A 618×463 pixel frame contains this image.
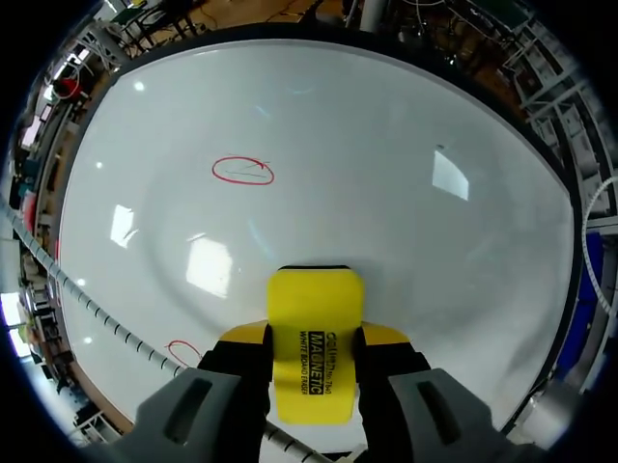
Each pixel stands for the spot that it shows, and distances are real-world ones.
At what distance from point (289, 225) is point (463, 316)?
0.153m

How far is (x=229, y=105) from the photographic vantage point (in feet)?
0.435

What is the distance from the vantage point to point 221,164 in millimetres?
129

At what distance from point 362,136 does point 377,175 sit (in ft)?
0.100

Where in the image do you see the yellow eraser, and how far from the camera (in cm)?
(314,347), 9.1 cm

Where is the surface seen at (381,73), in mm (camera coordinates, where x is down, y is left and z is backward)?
(-145, -61, -131)

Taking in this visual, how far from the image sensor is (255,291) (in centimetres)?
12.4

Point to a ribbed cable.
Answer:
(106,323)

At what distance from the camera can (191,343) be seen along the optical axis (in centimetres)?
12.3

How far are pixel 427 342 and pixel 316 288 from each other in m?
0.103

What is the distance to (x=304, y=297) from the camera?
9.5cm

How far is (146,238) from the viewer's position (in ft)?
0.419

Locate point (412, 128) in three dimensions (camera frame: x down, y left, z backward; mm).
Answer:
(-83, -76, -128)

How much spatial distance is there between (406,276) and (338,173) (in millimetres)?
81

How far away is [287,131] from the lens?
0.130 meters

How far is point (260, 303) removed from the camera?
4.87 inches
